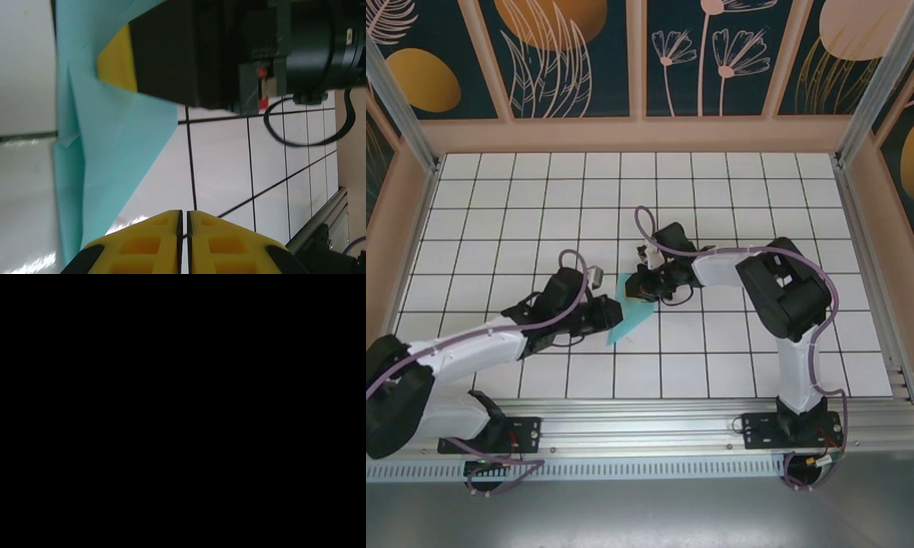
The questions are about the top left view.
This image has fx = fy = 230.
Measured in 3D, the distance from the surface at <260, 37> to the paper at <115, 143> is 0.11m.
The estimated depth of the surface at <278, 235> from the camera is 0.33m.
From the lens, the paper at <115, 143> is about 0.16m away.
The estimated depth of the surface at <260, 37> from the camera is 0.09m.
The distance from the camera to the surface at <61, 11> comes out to 0.13m.
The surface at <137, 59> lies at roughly 0.12m from the camera.
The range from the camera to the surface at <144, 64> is 0.12m.
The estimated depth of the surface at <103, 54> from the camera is 0.13m.
